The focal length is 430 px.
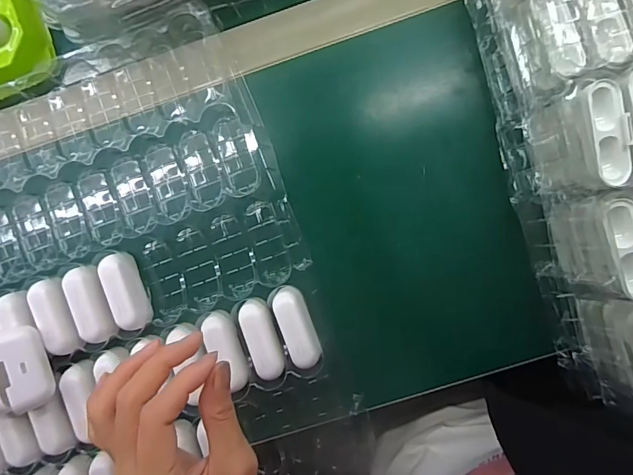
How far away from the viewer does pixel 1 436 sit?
341 millimetres

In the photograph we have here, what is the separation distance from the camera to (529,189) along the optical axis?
330 mm

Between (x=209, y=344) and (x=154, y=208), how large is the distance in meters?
0.124

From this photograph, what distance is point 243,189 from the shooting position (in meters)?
0.361

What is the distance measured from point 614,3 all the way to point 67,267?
44.9 cm

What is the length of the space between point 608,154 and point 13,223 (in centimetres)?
46.0

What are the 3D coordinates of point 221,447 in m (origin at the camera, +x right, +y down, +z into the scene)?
(-0.054, 0.119, 0.243)

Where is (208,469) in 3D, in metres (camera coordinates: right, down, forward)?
(-0.061, 0.130, 0.240)

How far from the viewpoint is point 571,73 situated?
291 mm

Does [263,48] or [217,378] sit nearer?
[217,378]

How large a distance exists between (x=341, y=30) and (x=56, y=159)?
0.267m

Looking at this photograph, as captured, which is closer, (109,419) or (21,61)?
(109,419)

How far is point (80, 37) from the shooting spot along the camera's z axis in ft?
1.112

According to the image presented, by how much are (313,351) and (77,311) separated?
0.629ft

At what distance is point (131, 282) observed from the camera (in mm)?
348

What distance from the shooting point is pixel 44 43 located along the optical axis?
365 millimetres

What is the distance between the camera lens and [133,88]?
363mm

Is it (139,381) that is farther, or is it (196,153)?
(196,153)

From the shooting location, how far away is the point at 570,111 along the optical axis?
0.289 metres

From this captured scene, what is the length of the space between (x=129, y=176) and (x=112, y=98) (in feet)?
0.223

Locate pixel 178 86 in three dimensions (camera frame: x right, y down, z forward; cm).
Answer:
(-11.7, -12.7, 36.0)
